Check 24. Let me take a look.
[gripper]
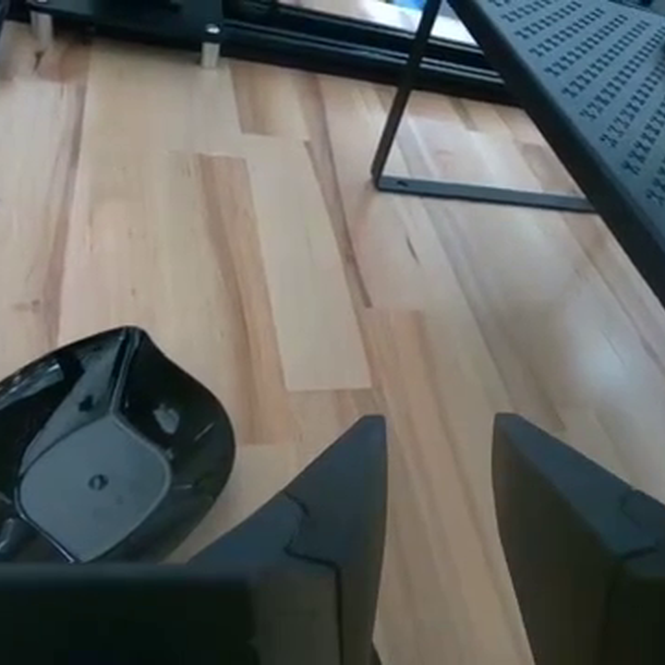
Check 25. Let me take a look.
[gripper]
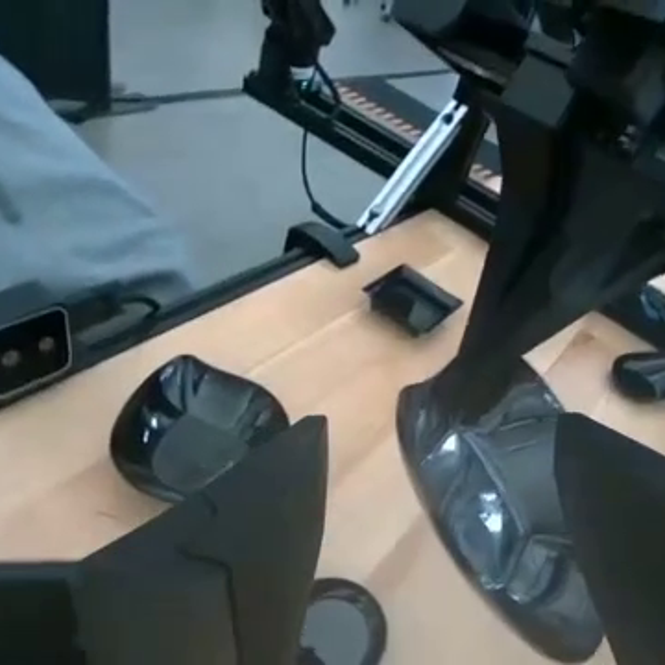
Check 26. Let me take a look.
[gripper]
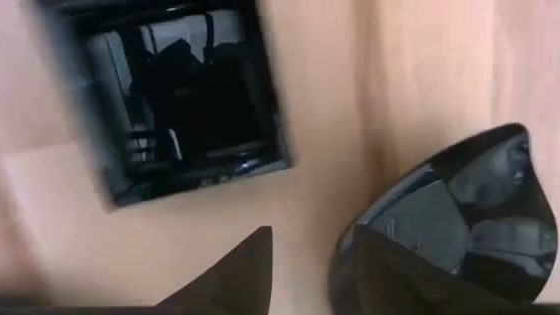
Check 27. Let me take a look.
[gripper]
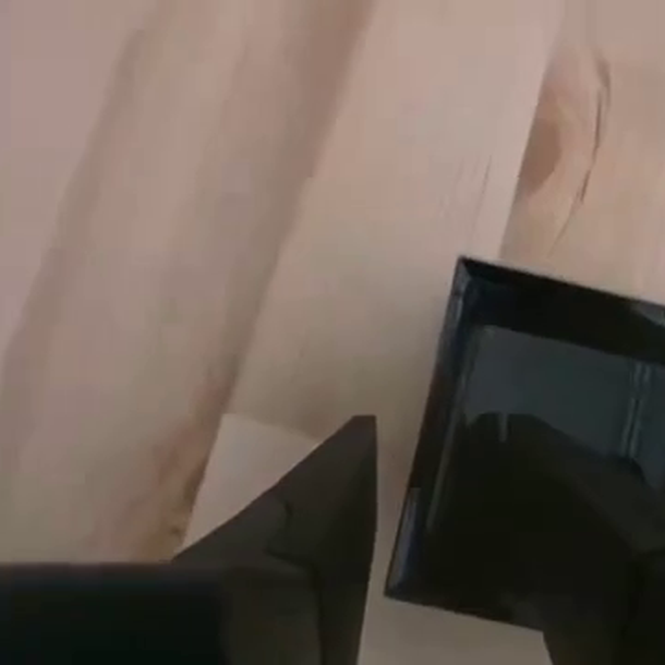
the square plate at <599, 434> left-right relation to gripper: right
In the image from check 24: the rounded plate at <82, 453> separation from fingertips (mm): 166
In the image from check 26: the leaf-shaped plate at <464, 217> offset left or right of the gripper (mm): 53 right
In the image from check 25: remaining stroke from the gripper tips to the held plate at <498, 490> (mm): 50
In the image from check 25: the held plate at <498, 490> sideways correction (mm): 20 right
